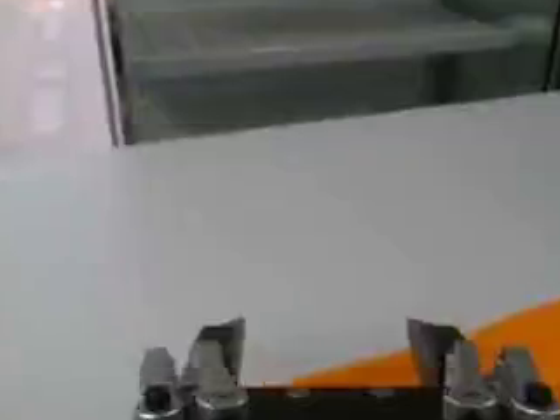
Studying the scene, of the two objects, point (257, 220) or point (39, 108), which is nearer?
point (257, 220)

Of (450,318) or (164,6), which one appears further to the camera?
(164,6)

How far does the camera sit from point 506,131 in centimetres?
60.5

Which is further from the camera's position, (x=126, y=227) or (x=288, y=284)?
(x=126, y=227)

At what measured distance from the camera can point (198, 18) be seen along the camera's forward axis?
4.450 ft

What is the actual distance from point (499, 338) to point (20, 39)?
1.538 meters

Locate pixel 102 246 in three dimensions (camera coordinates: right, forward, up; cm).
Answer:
(-12.7, 41.6, -2.6)

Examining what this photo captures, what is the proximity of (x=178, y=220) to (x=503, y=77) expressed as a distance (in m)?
1.227

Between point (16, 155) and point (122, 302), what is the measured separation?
1464mm

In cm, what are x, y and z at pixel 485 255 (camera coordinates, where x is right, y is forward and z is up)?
(14.5, 40.2, -3.2)

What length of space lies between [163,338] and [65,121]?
4.774 feet

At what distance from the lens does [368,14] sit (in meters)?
1.431

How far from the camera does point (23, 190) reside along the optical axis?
0.492 m

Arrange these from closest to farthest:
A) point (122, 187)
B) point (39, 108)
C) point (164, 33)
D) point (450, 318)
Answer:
point (450, 318) → point (122, 187) → point (164, 33) → point (39, 108)

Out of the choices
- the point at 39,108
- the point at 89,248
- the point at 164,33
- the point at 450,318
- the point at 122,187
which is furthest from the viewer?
the point at 39,108

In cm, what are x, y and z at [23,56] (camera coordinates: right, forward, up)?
(-68.6, 154.2, 41.2)

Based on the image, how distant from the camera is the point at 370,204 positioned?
1.531ft

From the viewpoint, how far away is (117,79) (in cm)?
98.2

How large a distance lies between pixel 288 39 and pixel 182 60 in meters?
0.251

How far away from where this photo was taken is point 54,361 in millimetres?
316

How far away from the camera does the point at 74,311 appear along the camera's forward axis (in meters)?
0.354

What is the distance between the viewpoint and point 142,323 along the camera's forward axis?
34.4cm

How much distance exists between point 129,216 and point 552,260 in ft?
1.026
